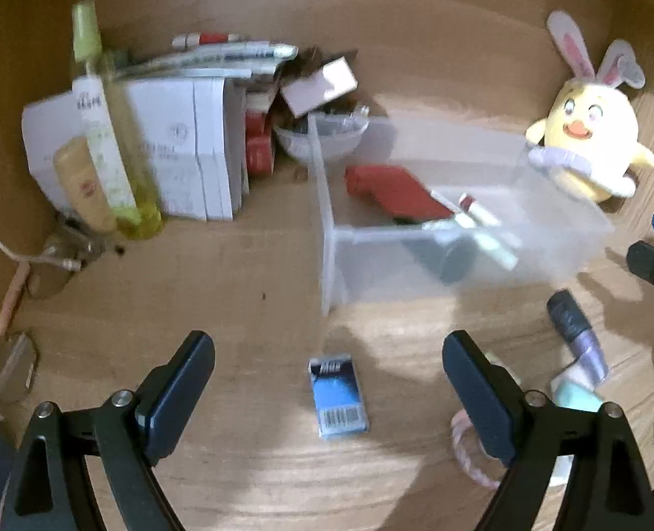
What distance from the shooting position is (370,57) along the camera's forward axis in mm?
309

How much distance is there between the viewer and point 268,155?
0.954ft

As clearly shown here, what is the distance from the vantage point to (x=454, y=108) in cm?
36.3

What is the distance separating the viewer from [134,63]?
26.2cm

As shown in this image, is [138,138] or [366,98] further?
[366,98]

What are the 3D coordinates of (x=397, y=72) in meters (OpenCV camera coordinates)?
(0.089, -0.240, 0.325)

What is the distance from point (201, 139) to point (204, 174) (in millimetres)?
34

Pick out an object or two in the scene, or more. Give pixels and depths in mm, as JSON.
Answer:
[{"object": "white cartons", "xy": [188, 146], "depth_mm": 216}, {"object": "small blue box", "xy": [339, 398], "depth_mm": 167}]

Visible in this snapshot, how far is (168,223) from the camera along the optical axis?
0.272 metres

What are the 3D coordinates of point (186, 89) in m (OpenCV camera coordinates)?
(-0.103, -0.127, 0.182)

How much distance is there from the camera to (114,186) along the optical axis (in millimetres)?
209

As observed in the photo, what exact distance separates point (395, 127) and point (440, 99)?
5.92 inches

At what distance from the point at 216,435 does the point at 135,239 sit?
0.196 m

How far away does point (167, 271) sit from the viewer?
0.233 m

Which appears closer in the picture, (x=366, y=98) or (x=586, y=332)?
(x=586, y=332)

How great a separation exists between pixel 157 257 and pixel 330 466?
8.38 inches

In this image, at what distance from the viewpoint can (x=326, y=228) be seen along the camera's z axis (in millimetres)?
157

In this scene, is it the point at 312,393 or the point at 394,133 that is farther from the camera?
the point at 394,133
